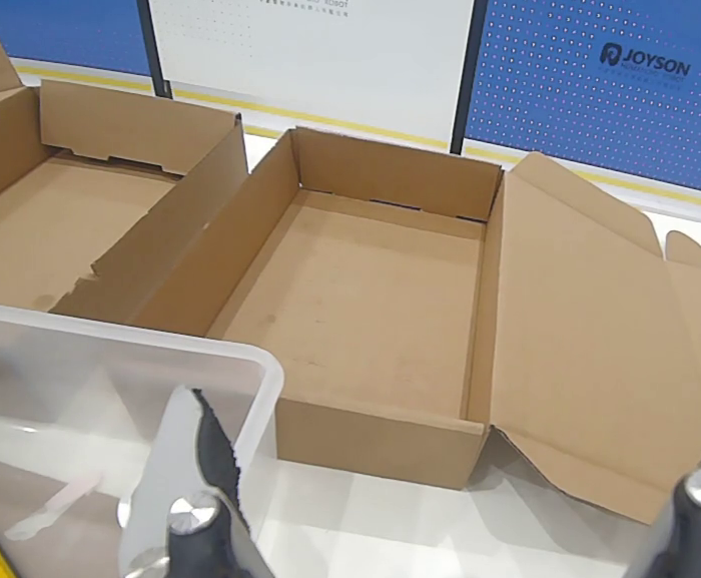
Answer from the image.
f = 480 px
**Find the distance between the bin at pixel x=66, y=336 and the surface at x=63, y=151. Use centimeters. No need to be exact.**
40 cm

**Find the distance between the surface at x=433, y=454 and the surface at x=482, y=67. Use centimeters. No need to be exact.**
228 cm

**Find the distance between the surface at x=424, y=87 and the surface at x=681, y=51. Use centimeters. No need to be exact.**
112 cm

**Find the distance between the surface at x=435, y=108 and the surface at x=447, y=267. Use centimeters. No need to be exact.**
211 cm

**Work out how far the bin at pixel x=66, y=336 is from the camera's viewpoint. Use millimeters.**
258 mm

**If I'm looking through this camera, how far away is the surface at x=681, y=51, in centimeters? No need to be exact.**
187 cm

